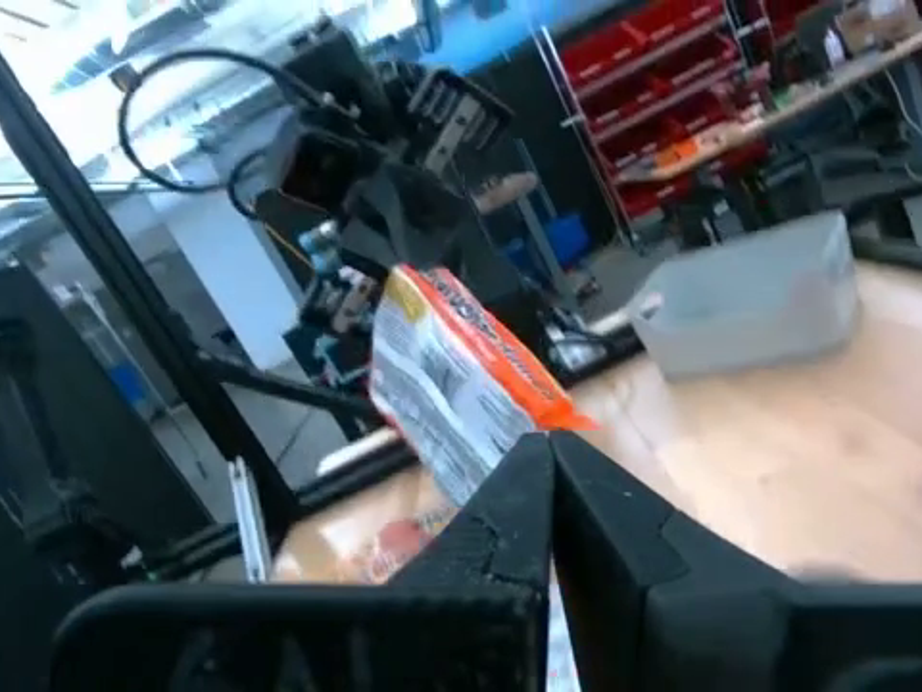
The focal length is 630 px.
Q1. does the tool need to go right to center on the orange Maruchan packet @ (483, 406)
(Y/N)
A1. N.

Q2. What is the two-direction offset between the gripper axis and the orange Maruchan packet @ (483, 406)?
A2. 0.4 inches to the left and 2.6 inches down.

